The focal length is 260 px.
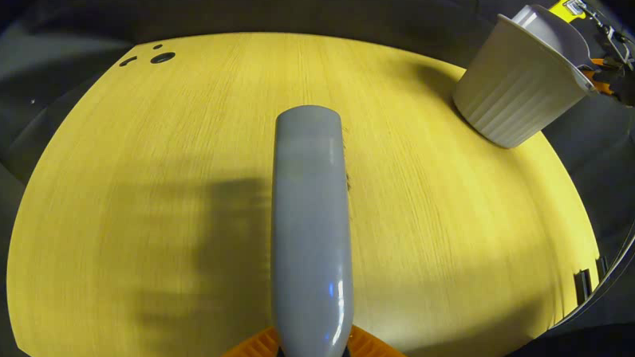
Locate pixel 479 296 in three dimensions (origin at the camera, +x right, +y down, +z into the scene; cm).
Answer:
(19.6, 15.2, 22.7)

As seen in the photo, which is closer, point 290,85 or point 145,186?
point 145,186

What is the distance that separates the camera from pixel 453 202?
0.30 meters

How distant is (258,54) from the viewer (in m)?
0.46

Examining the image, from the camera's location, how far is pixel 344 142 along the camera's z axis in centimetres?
33.4

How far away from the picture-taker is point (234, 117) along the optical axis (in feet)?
1.09

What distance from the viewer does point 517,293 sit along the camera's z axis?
9.17 inches

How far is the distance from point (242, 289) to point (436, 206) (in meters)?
0.25

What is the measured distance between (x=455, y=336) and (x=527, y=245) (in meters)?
0.21

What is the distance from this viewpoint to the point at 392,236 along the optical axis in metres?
0.26

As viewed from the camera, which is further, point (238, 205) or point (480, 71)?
point (480, 71)

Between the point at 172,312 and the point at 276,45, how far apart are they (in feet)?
1.93

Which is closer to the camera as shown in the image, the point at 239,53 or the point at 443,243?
the point at 443,243

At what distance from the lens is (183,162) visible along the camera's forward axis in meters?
0.27

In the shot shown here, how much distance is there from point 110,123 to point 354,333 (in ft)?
1.45

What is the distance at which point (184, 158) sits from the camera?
277 millimetres

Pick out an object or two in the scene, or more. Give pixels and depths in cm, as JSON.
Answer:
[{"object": "small broom", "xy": [311, 237], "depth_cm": 11.1}, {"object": "yellow wooden desktop", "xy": [140, 221], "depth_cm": 22.0}, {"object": "white ribbed garbage bin", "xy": [511, 89], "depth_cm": 30.1}]

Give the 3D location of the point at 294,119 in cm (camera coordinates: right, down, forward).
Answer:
(-1.3, -3.9, 14.4)
